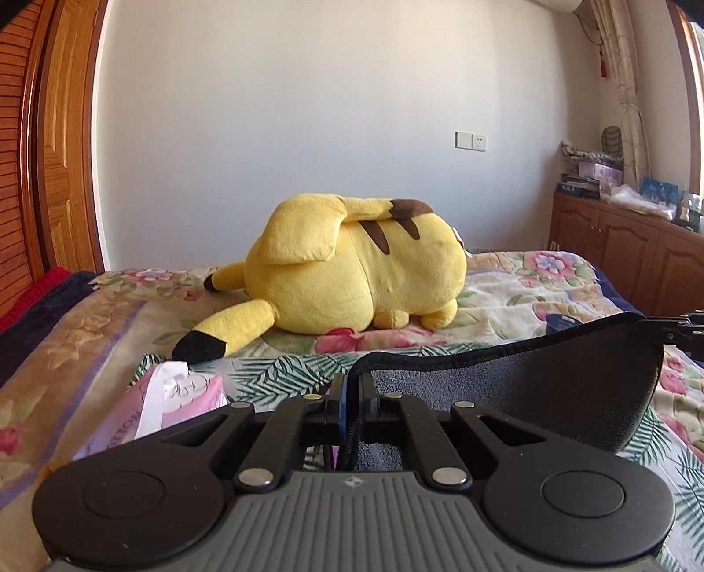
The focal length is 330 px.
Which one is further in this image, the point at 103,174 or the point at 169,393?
the point at 103,174

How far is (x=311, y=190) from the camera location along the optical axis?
1.384 m

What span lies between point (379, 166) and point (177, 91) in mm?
1013

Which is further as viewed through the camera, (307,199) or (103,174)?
(103,174)

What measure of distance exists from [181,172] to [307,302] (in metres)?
1.215

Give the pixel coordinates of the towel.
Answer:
(519, 387)

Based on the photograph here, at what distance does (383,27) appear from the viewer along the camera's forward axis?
3.565 ft

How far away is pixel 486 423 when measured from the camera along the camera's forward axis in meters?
0.085

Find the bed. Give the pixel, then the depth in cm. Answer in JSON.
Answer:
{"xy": [549, 303], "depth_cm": 63.7}

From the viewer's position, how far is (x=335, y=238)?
0.478 meters

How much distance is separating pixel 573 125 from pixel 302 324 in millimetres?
1904

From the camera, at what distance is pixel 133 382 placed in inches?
13.30

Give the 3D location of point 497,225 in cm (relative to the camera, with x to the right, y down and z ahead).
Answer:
(73.7, -41.2, 155.4)

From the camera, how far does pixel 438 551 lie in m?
0.040

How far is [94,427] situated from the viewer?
0.856 feet

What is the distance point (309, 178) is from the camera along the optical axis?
4.464ft

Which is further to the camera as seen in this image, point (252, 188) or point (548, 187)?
point (548, 187)

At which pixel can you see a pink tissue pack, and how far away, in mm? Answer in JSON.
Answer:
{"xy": [172, 401], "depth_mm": 233}

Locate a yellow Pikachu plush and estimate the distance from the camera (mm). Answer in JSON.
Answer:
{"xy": [361, 273], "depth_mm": 503}

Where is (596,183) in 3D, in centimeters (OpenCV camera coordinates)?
(119.9, -60.2, 121.4)

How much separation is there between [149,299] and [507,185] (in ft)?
5.304
